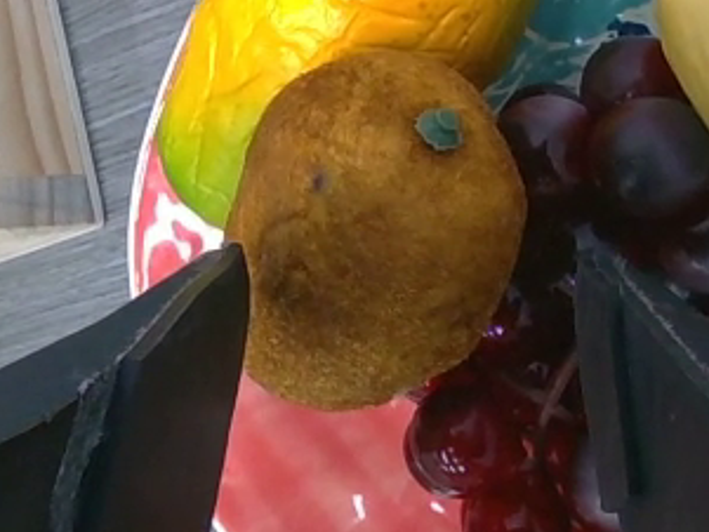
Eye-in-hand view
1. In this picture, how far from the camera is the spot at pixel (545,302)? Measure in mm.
~169 mm
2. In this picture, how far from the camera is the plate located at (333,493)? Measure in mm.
~242 mm
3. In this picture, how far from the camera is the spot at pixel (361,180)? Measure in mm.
~133 mm
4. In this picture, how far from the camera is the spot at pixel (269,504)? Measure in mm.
~244 mm
